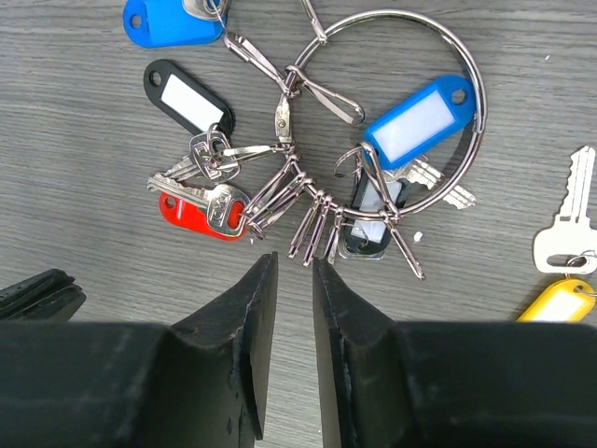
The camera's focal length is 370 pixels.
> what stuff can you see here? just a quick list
keys, key tags, metal ring, metal clips, gripper jaws
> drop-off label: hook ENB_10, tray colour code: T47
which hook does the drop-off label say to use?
the drop-off label says hook ENB_10.
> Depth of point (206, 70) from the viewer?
Around 16.3 cm
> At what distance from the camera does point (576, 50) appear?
Around 13.2 cm
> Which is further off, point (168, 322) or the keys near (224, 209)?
Point (168, 322)
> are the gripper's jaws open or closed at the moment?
slightly open
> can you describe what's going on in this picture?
a big metal ring with lots of small metal clips on it is lying on a grey wood-grain surface. keys and colourful plastic key tags are scattered on and around it. the dark jaws of a gripper stick in from the bottom of the view.
